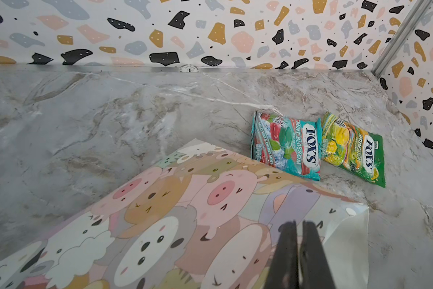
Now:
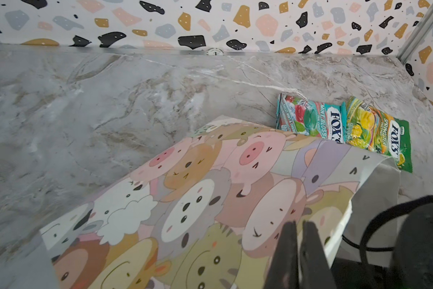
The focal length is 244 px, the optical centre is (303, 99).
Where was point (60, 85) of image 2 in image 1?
[16, 107]
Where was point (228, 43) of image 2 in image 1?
[203, 59]
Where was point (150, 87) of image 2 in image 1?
[117, 107]
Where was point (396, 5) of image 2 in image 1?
[369, 23]
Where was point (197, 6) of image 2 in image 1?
[170, 23]
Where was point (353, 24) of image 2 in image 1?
[329, 41]
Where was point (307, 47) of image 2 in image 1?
[284, 63]
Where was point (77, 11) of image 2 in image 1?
[37, 27]
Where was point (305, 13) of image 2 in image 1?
[281, 31]
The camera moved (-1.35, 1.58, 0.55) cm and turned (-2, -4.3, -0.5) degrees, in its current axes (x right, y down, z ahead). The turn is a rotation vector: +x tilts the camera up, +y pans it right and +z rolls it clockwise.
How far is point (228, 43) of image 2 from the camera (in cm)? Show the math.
In image 1: (203, 59)
Lens distortion: small
Without the rotation = (203, 59) rotated by (2, 4.3, 0.5) degrees = (224, 51)
Parallax in y = 51 - 43 = 8 px, too small to triangulate
Estimated depth ≈ 60.0 cm
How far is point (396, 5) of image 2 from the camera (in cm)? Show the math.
In image 1: (369, 23)
Lens distortion: small, but non-square pixels can throw off triangulation
Estimated depth ≈ 69.1 cm
